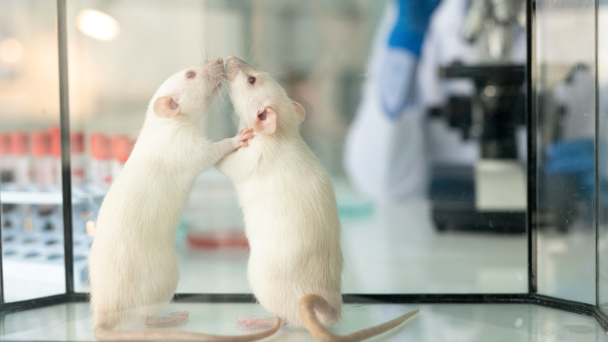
Depth of the red-capped test tube @ (42, 159) from the viewer, in meters? A rough figure will do. Return JSON. Answer: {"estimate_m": 0.72}
need width of the red-capped test tube @ (42, 159)
Answer in meters. A rough figure will do. Return JSON. Answer: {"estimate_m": 0.02}
